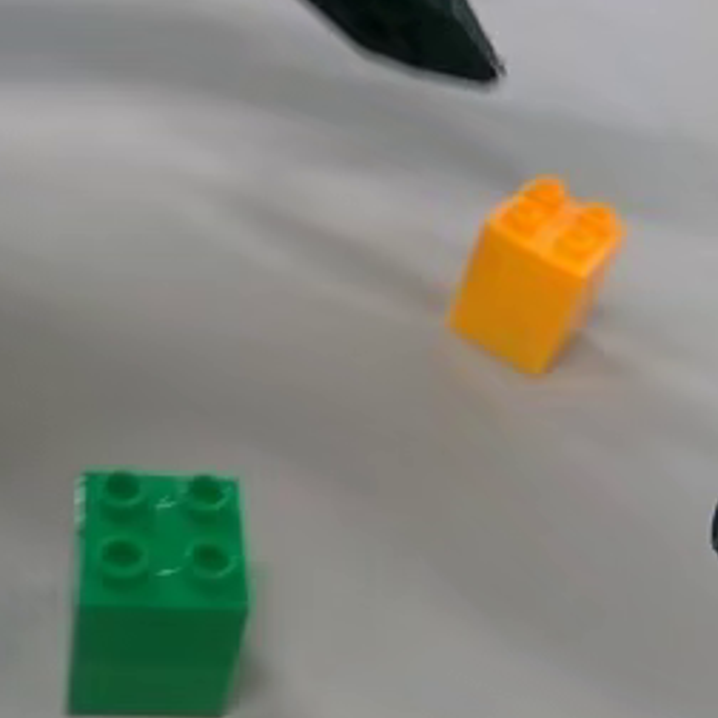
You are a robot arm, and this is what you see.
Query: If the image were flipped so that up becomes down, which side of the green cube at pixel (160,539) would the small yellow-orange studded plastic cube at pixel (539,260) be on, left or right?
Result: Right.
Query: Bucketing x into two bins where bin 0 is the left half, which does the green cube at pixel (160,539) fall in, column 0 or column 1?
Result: Column 0.
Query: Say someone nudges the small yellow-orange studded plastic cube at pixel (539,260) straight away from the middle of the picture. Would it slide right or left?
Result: Right.
